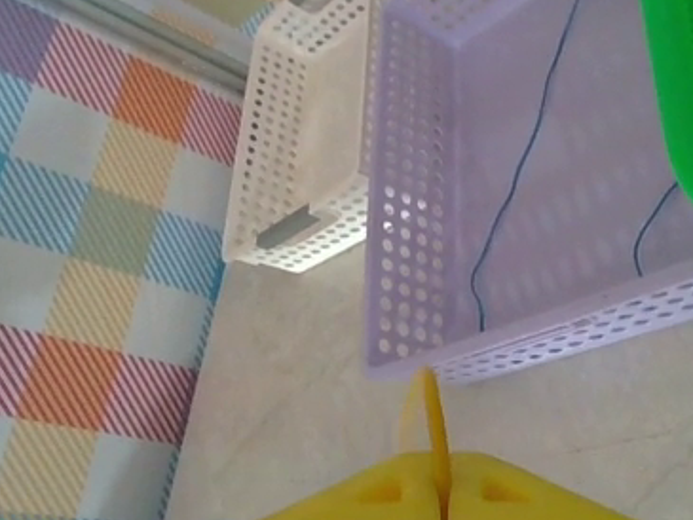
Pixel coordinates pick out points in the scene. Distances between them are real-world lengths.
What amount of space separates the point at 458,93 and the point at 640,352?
0.295 meters

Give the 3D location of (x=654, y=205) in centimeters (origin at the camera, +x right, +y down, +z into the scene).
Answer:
(18.5, -3.2, 43.0)

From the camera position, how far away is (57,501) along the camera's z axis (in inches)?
32.20

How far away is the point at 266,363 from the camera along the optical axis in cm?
75.6

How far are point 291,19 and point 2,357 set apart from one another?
1.507 feet

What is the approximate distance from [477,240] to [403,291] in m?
0.075

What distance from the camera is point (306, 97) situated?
0.834 metres

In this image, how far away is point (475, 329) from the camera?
1.719ft

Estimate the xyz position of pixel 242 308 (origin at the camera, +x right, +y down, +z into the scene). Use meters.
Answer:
(-0.112, 0.052, 0.836)

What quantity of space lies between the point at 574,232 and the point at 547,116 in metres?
0.101

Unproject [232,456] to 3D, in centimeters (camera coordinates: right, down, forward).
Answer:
(-10.8, 19.0, 75.2)

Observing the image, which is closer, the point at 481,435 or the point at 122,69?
the point at 481,435

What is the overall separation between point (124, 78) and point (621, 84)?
25.39 inches

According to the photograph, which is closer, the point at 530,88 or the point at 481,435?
the point at 481,435

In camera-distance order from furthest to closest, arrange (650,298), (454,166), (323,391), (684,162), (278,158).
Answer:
(278,158) > (323,391) > (454,166) > (650,298) > (684,162)

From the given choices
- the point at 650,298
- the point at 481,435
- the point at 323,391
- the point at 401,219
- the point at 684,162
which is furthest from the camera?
the point at 323,391

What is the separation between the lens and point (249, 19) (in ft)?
2.914

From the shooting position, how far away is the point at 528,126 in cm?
54.2

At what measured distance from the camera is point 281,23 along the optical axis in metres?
0.811

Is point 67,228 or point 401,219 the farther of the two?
point 67,228

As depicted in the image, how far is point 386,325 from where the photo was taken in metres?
0.501

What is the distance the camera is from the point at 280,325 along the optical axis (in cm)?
75.7

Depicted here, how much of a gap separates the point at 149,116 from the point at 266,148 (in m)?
0.234
